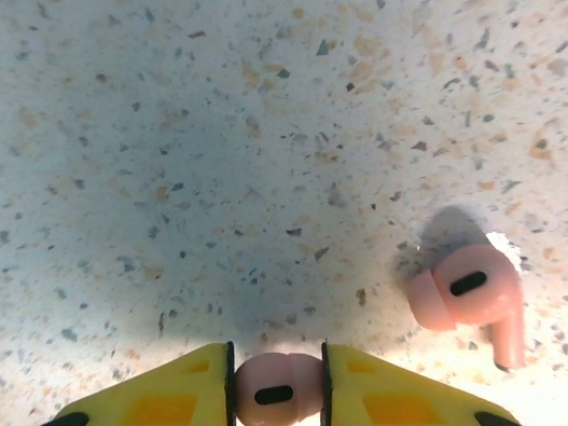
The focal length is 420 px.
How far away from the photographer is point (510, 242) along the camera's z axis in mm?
90

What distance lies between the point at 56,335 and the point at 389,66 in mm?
100

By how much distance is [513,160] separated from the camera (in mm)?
84

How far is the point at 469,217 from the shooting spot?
88mm

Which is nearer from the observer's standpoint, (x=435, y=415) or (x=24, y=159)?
(x=435, y=415)

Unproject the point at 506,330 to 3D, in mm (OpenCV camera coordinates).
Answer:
(47, 25, 89)

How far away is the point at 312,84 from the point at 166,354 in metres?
0.073

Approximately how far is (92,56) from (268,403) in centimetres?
7.6

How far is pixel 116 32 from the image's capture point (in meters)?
0.080

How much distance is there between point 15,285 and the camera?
100 millimetres

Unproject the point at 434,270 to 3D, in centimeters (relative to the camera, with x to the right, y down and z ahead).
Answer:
(3.1, 1.2, 8.8)

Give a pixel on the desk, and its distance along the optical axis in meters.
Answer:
(197, 111), 0.084 meters

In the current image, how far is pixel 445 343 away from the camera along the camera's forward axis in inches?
3.89

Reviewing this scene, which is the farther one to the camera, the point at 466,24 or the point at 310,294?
the point at 310,294

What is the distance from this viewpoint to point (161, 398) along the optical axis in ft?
0.228

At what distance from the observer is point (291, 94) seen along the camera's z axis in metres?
0.082

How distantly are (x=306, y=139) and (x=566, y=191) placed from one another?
53 mm
